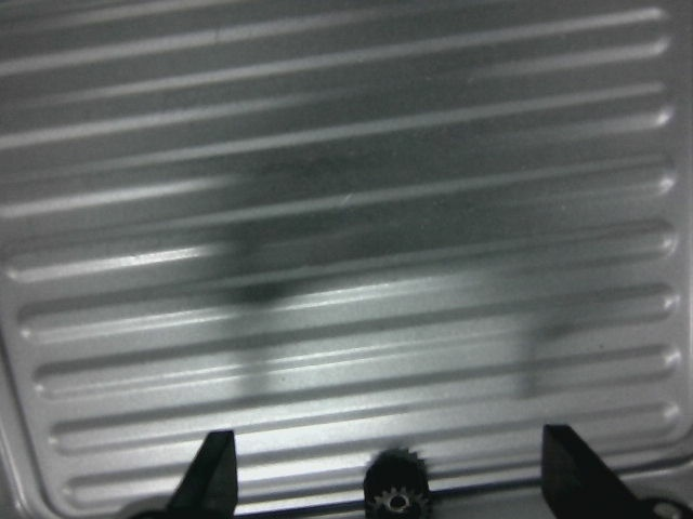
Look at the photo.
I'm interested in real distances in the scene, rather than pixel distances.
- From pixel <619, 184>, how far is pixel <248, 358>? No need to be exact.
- 5 inches
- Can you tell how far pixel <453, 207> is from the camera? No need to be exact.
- 6 inches
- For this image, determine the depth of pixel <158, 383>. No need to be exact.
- 7 inches
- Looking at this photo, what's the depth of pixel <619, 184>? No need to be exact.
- 6 inches
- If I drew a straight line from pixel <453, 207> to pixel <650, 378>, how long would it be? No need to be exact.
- 3 inches
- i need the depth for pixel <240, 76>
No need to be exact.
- 6 inches
